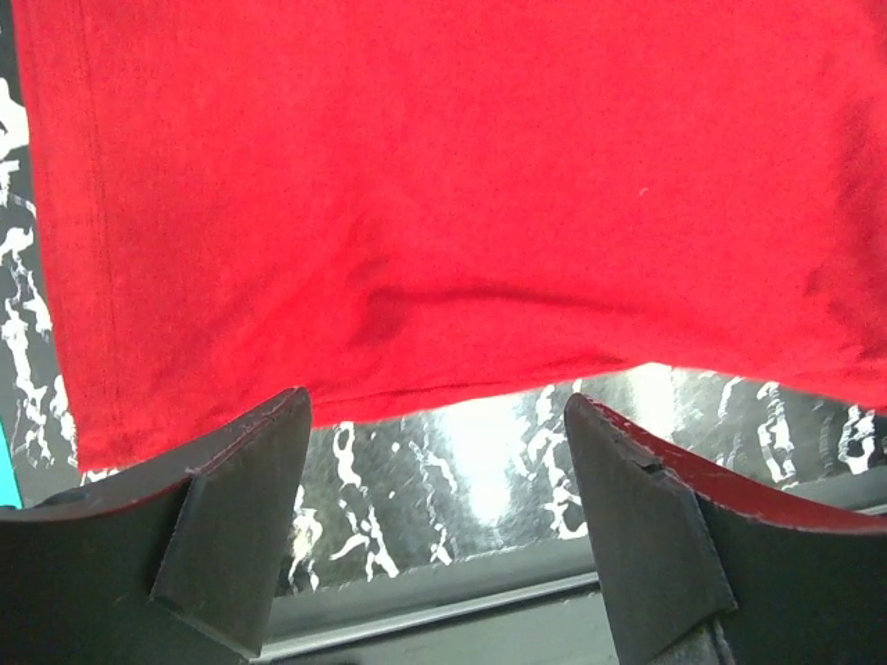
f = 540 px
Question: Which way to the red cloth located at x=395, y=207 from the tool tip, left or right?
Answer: Left

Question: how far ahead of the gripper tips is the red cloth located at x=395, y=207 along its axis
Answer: 16.8 centimeters

